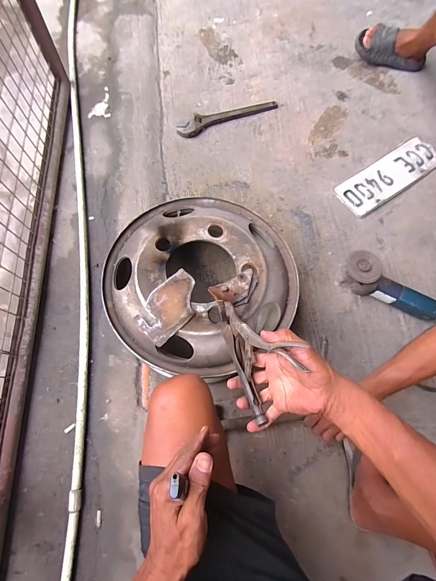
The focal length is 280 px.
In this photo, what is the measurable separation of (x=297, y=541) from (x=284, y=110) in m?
1.34

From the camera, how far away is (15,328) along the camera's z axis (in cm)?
68.0

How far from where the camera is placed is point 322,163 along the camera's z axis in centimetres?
101.6

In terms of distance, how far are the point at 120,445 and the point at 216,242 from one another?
0.54 m

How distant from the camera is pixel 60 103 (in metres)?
1.01

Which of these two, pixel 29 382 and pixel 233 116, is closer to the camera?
pixel 29 382

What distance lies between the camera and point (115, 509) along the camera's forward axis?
0.60 metres

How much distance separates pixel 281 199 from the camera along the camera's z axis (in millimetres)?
948

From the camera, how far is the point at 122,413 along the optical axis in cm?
66.3

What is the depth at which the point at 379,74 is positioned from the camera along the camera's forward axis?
1.20 meters

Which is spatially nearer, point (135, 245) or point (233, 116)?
point (135, 245)

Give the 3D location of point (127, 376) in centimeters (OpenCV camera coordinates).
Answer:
(-23.5, 22.6, 69.3)

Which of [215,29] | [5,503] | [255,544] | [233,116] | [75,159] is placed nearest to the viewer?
[255,544]

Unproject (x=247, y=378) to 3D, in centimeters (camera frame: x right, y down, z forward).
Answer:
(4.7, 14.3, 44.0)

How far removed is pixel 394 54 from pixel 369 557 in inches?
64.47

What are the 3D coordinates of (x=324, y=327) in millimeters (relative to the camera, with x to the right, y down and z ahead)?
(298, 107, 793)

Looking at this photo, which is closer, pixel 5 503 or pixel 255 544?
pixel 255 544

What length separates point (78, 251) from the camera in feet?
2.73

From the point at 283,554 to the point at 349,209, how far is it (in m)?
0.92

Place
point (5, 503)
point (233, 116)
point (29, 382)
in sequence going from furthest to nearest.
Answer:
1. point (233, 116)
2. point (29, 382)
3. point (5, 503)

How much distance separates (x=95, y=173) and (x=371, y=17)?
1396mm

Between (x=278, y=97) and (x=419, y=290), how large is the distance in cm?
87.0

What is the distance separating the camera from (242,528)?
372mm
